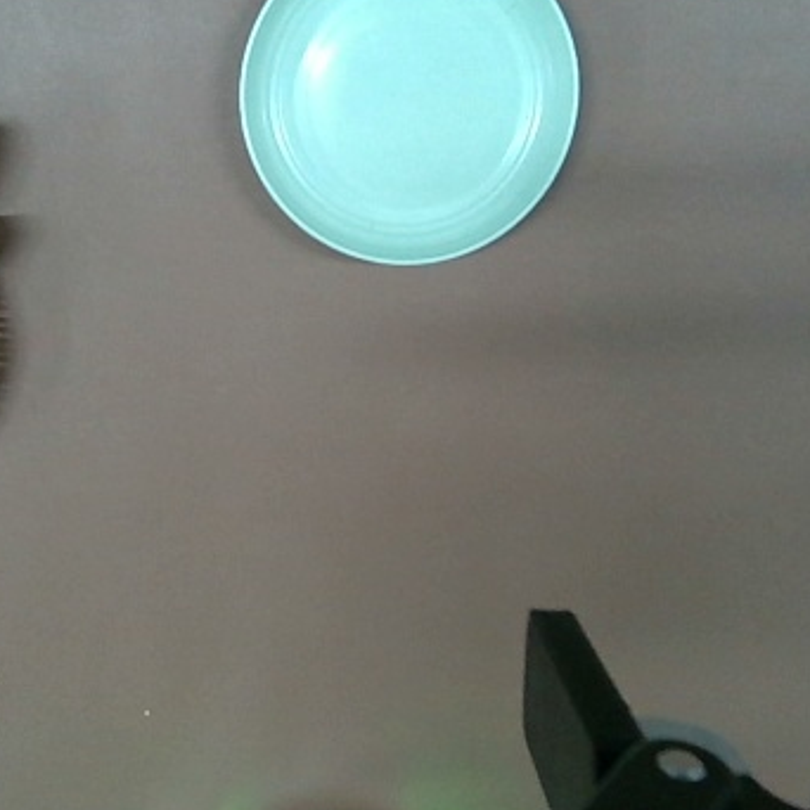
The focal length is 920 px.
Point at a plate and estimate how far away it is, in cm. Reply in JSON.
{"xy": [410, 81], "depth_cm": 55.6}
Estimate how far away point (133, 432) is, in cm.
62.0
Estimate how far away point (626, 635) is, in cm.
65.0
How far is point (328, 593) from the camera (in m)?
0.647
